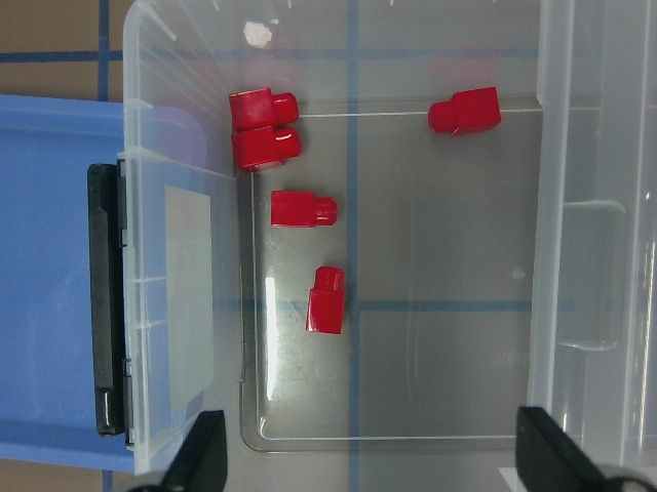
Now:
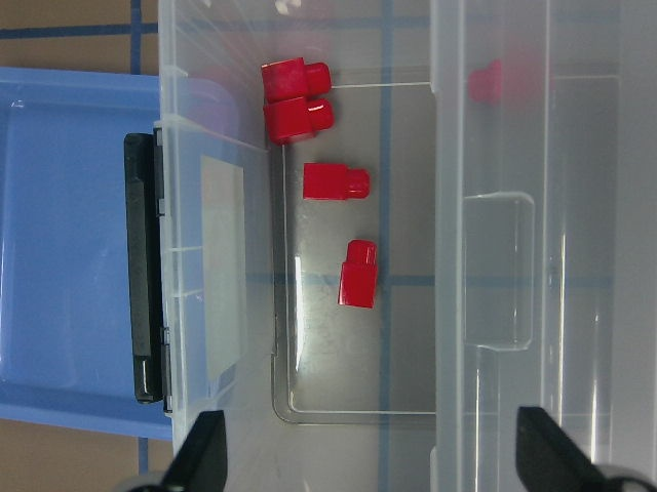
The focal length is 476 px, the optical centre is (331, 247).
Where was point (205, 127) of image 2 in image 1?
[171, 157]
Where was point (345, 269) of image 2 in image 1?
[313, 295]
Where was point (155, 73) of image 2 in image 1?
[121, 101]
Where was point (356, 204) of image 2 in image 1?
[324, 231]
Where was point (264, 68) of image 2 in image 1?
[232, 97]
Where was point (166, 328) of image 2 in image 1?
[129, 360]
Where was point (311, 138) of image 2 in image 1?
[279, 166]
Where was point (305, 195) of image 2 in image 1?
[273, 221]
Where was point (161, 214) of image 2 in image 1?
[124, 245]
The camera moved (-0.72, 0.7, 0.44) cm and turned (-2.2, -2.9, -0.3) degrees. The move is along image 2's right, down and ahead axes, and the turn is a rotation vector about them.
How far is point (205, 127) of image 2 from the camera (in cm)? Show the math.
Same point in image 1: (171, 157)
Lens distortion: small
Corrected for the turn = (171, 157) rotated by (2.2, 2.9, 0.3) degrees = (197, 139)
Parallax in y = 139 − 127 = 12 px
Pixels from centre = 139 − 247 = -108 px
Depth = (focal length × move down − pixels from centre × move ahead) ÷ parallax = (476 × 0.7 − (-108) × 0.44) ÷ 12 = (333.2 − (-47.52)) ÷ 12 = 380.72 ÷ 12 = 31.7 cm
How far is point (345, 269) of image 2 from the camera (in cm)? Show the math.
Same point in image 1: (313, 295)
Lens distortion: small
Corrected for the turn = (313, 295) rotated by (2.2, 2.9, 0.3) degrees = (337, 277)
Parallax in x = 337 − 345 = -8 px, too small to triangulate
Depth ≈ 40.8 cm
